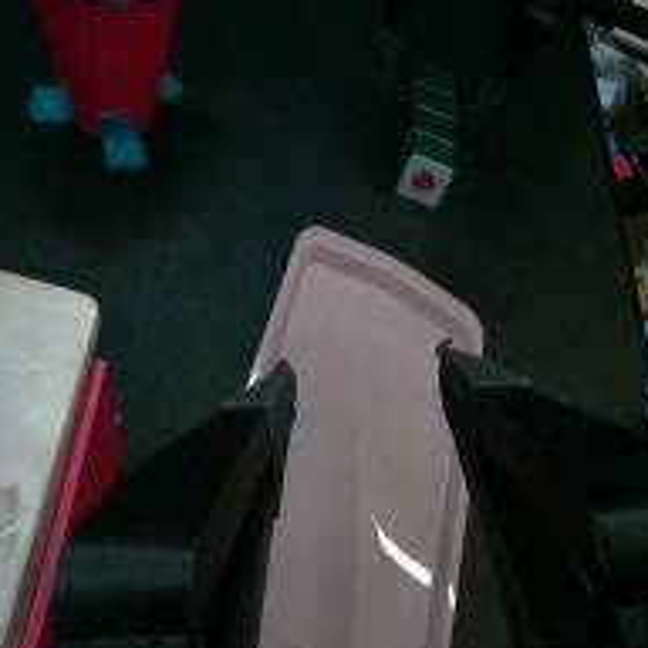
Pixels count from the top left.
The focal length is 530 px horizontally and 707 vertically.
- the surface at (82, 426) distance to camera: 20.3 centimetres
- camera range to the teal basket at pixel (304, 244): no teal basket in this image
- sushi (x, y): not found
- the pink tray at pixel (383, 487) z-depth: 32.8 centimetres
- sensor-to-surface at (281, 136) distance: 41.0 centimetres
